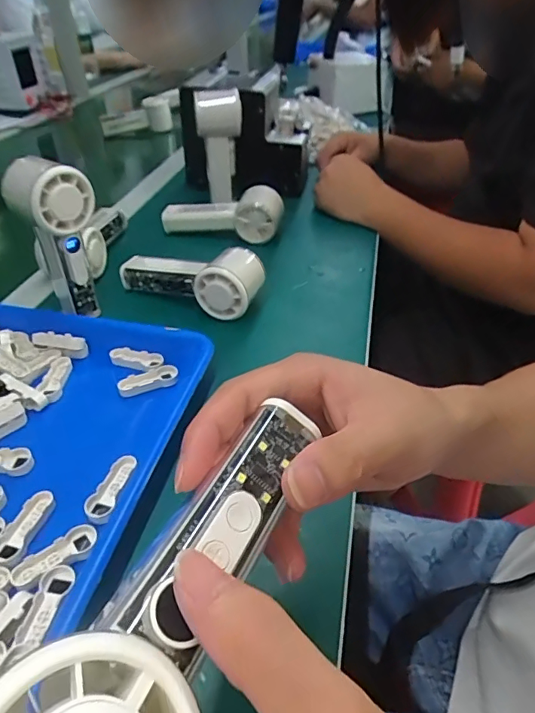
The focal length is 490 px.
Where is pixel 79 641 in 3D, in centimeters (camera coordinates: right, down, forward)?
(-4.7, 7.1, 12.2)

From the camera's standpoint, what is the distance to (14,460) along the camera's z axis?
1.176ft

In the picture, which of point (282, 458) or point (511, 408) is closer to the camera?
point (282, 458)

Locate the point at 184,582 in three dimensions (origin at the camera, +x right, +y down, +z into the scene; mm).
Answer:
(-23, 62, 135)

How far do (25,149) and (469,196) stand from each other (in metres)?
1.027

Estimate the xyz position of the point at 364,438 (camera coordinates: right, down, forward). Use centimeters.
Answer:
(3.7, 3.1, 18.8)

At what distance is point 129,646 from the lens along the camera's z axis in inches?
4.91

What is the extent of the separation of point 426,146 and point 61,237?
0.677 meters

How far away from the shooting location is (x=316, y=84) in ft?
3.998

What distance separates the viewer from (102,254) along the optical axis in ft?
1.836

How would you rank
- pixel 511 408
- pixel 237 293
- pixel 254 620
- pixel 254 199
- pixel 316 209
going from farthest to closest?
1. pixel 316 209
2. pixel 254 199
3. pixel 237 293
4. pixel 511 408
5. pixel 254 620

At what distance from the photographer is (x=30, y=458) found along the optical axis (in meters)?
0.353

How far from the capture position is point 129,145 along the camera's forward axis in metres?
1.099

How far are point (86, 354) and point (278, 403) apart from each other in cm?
30.4

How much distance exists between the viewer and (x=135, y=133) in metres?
1.062

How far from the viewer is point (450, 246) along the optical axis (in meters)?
0.637

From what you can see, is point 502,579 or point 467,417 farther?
point 502,579

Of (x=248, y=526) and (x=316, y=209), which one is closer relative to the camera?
(x=248, y=526)

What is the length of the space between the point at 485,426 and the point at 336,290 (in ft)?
1.066

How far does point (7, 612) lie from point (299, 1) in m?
0.773

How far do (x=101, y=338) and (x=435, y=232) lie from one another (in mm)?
445

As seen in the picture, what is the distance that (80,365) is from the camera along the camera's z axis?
1.455 ft

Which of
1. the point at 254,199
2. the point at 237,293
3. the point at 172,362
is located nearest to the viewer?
the point at 172,362
